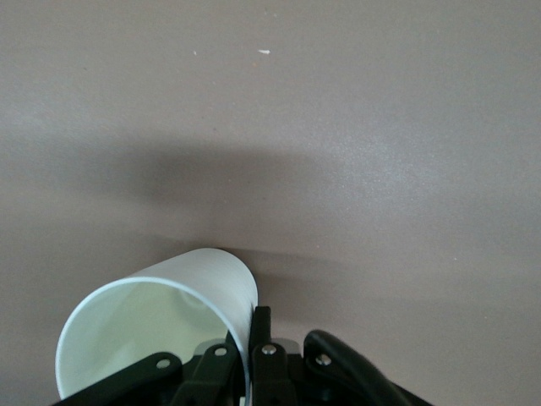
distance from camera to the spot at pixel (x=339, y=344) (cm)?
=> 12.7 cm
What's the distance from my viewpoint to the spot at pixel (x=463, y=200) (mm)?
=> 183 mm
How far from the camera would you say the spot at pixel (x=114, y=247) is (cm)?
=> 19.4 cm
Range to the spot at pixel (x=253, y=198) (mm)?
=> 188 mm
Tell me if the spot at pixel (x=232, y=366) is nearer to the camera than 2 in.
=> nope
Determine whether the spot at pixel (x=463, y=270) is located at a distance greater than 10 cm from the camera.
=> yep
